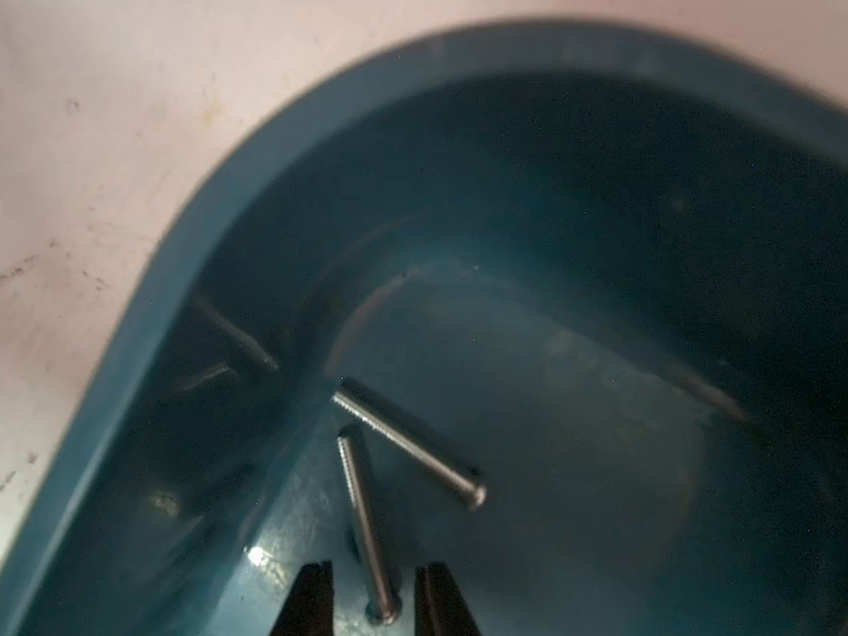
Question: What distance is the long thin silver screw at column 445, row 468 from the robot's fingertips?
Answer: About 1.2 inches

